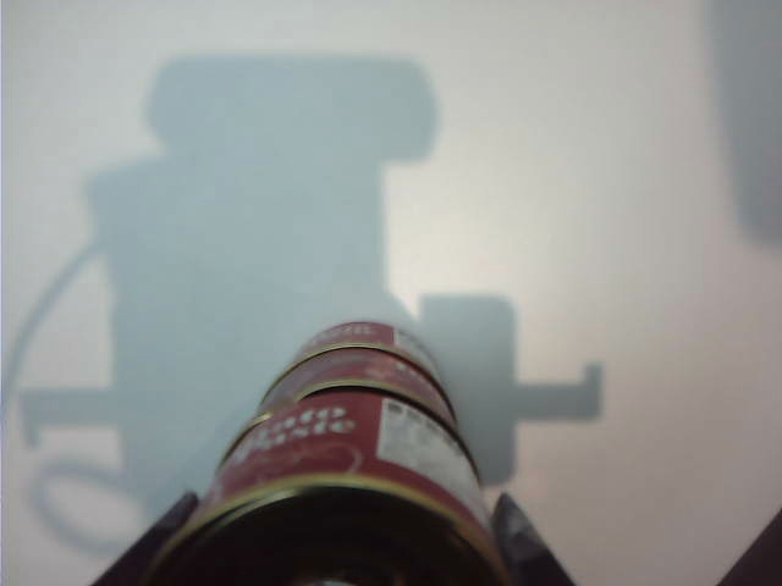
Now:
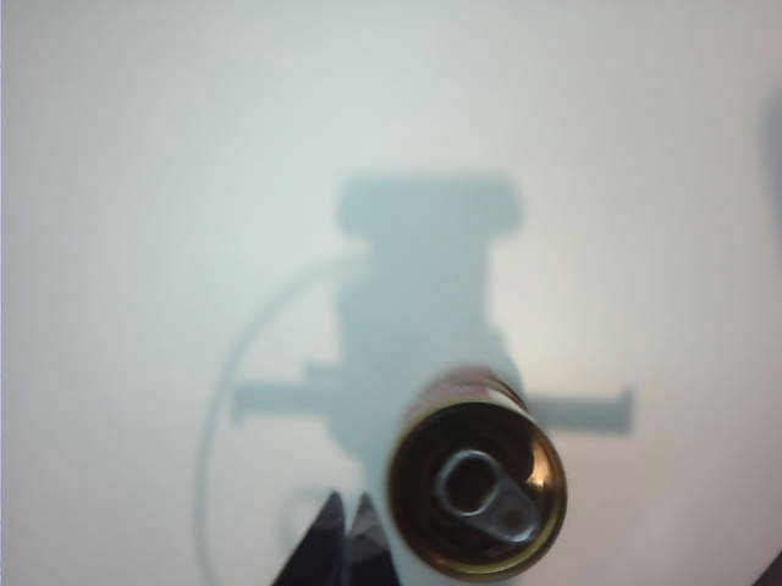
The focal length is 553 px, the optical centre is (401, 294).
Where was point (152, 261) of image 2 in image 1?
out of view
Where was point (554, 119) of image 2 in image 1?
out of view
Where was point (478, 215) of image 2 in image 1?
[370, 105]
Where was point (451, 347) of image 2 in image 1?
[337, 311]
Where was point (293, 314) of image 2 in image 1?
[79, 271]
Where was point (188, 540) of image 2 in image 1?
out of view
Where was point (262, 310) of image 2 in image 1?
[23, 267]
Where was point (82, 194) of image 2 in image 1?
out of view
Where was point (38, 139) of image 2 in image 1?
out of view
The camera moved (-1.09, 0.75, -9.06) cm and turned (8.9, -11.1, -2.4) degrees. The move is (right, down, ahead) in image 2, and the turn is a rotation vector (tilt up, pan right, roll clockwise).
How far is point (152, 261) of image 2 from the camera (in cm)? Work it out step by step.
In image 1: out of view, so can't triangulate
Depth by eye ≈ 29.0 cm
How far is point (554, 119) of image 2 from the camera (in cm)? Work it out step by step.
In image 1: out of view, so can't triangulate
Depth by eye ≈ 25.2 cm
